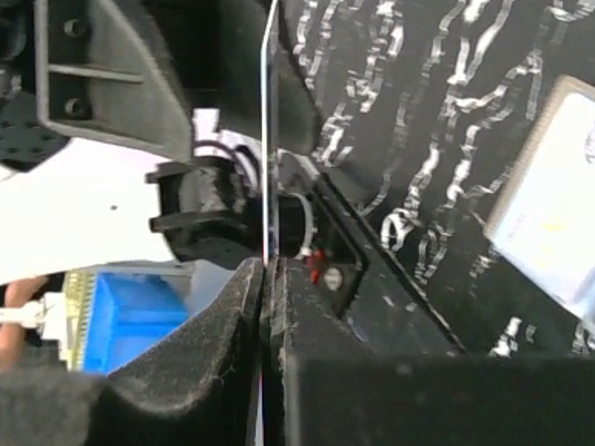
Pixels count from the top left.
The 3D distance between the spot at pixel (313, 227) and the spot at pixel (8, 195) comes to 10.2 inches.
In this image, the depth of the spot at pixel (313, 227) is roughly 21.8 inches.
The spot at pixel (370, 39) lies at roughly 20.3 inches from the camera.
